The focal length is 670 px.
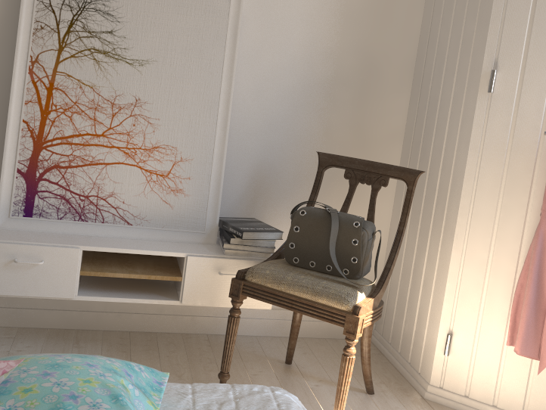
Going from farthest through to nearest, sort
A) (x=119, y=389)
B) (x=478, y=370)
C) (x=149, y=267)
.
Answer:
(x=149, y=267) > (x=478, y=370) > (x=119, y=389)

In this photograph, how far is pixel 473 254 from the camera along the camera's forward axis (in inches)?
99.7

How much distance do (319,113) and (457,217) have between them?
2.64 ft

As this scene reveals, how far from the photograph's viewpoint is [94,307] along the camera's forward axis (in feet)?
9.58

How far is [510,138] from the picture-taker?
7.97 ft

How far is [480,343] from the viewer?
2544mm

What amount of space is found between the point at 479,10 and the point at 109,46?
1468mm

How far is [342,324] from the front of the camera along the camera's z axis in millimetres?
2246

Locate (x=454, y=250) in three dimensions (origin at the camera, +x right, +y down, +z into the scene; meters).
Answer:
(0.71, 0.17, 2.57)

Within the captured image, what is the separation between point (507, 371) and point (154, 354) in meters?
1.38

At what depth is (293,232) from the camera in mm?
2460

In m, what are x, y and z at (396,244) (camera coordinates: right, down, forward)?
(0.47, 0.15, 2.52)

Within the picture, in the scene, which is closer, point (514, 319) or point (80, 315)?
point (514, 319)

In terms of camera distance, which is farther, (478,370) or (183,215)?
(183,215)

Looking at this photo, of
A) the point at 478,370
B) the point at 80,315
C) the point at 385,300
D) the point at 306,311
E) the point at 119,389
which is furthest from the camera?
the point at 385,300

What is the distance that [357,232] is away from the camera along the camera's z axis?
237 cm

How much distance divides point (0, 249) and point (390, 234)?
5.51 ft

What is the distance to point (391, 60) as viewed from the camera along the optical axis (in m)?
3.01

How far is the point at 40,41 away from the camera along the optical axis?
8.56ft

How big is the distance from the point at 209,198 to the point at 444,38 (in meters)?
1.21

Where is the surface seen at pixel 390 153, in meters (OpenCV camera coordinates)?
(0.55, -0.24, 3.09)

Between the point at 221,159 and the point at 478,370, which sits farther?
the point at 221,159

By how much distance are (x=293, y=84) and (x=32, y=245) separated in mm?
1257
